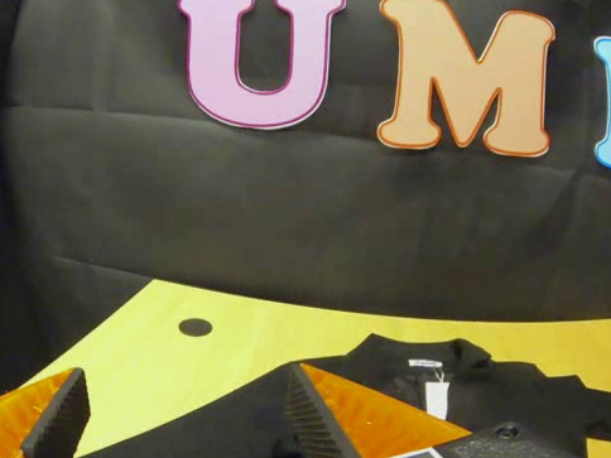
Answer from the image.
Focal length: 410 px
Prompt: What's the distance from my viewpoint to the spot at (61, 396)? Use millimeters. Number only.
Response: 104

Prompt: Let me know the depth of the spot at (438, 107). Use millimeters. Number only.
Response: 642

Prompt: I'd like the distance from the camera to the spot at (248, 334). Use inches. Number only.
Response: 22.8

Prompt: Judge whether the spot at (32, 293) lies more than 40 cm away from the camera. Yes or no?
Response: Yes

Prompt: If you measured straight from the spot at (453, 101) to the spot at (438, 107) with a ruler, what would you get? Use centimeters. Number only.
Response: 3.2

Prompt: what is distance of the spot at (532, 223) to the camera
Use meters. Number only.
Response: 0.684

